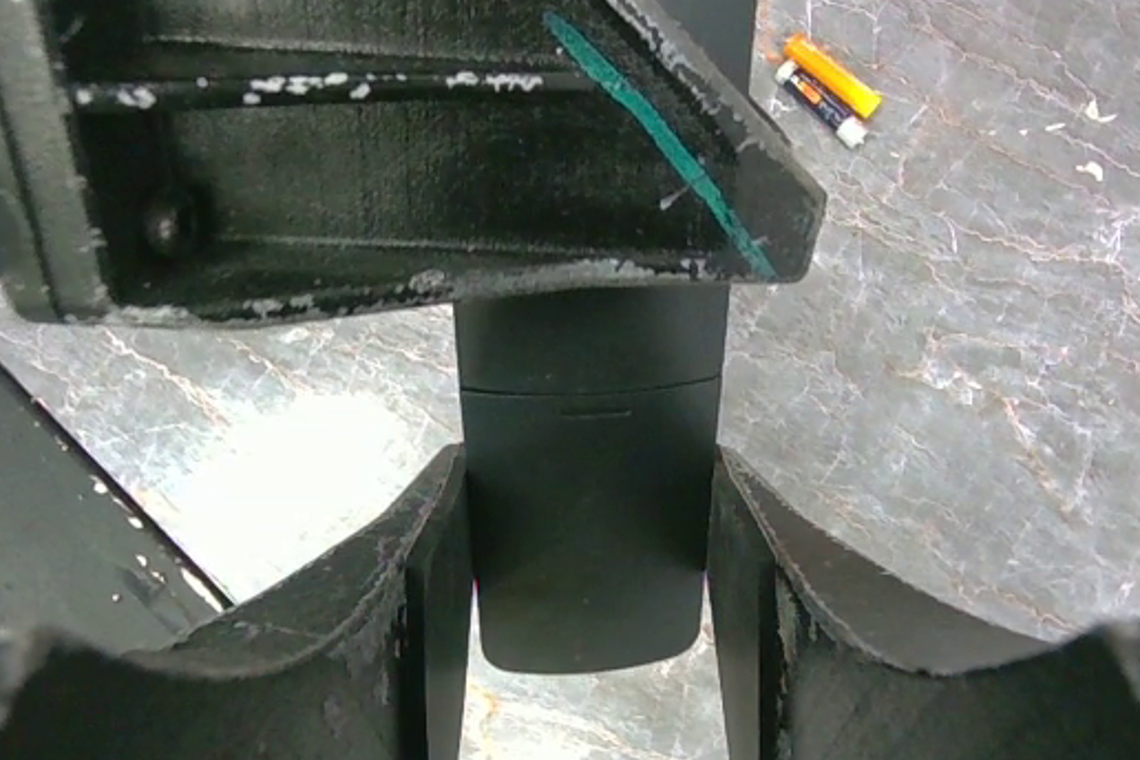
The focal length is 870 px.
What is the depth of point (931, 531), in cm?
32.3
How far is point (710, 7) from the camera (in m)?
0.100
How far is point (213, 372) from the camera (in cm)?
32.7
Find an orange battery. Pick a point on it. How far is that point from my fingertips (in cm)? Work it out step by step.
Where the fingertips would meet: pixel (590, 467), depth ≈ 14.9 cm
Orange battery: pixel (800, 49), depth ≈ 33.7 cm
Ahead = object depth − fingertip depth = 33.7 − 14.9 = 18.8 cm
Right of the fingertips ≈ 7.9 cm
Down from the fingertips ≈ -14.0 cm
Straight-line distance = √(ahead² + right² + down²) = √(18.8² + 7.9² + (-14.0)²) = 24.7 cm
